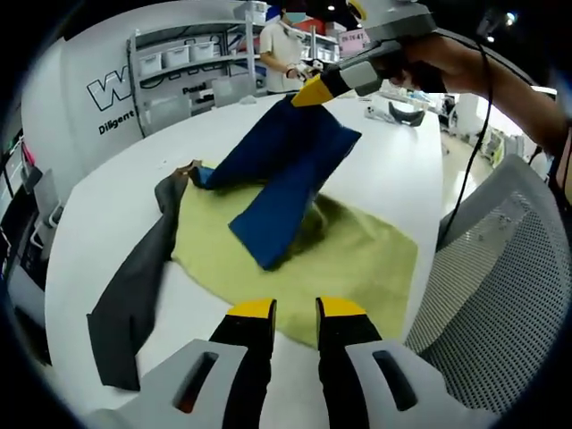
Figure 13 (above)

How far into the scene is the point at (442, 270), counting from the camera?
16.2 centimeters
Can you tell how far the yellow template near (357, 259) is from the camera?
18.9 centimeters
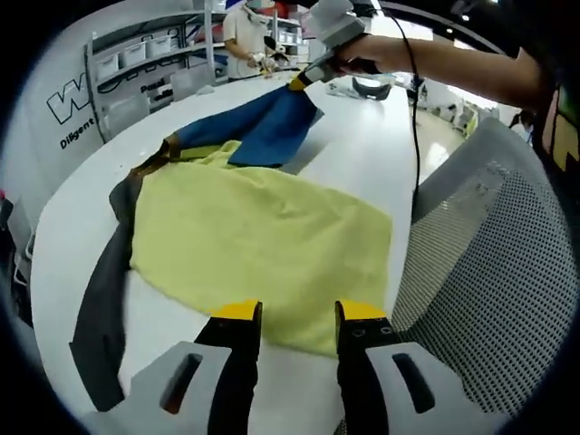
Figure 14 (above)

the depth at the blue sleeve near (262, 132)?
29.6 centimeters
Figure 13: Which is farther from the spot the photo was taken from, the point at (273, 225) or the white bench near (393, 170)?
the white bench near (393, 170)
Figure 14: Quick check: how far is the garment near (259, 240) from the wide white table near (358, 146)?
25.6 centimeters
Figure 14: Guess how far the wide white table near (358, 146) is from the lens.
32.3 centimeters
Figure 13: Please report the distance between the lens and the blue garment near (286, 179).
22.2 centimeters
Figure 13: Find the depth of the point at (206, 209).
25.9 centimeters
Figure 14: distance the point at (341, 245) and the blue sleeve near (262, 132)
22.7 centimeters
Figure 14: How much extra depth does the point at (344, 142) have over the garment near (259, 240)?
14.8 centimeters
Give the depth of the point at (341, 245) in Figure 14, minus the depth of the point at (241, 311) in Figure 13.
8.9 centimeters
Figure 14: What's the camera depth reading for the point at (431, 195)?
21.9 centimeters
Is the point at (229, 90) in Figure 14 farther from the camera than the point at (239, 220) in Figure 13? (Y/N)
Y
